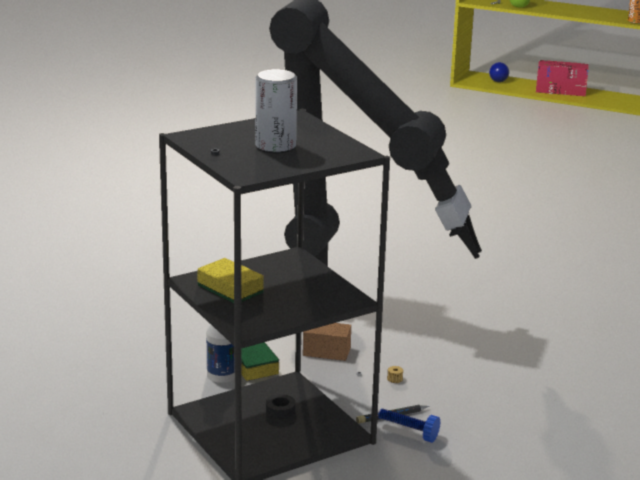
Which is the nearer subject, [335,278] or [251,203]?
[335,278]

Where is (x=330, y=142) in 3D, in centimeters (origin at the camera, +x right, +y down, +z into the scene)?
(1.7, -16.1, 208.3)

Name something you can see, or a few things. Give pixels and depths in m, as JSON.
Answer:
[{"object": "gear", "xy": [395, 374], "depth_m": 2.437}, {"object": "bolt", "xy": [414, 423], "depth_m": 2.264}]

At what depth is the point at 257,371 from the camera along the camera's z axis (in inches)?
96.03

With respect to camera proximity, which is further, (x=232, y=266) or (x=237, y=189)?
(x=232, y=266)

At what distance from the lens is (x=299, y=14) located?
7.976ft

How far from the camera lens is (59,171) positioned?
134.13 inches

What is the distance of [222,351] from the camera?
240.3 cm

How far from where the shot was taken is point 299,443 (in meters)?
2.23

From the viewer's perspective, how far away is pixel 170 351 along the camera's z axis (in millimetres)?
2268

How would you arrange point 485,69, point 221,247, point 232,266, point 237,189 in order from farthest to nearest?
point 485,69 → point 221,247 → point 232,266 → point 237,189

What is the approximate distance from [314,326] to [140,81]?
7.365 feet

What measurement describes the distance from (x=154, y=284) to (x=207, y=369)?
1.390 feet

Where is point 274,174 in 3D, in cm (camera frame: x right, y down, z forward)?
(-7.0, -10.1, 194.8)

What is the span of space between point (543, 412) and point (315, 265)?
0.52m

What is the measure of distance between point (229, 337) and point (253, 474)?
0.867 feet

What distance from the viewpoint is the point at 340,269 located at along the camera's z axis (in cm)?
289.7

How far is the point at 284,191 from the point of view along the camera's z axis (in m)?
3.31
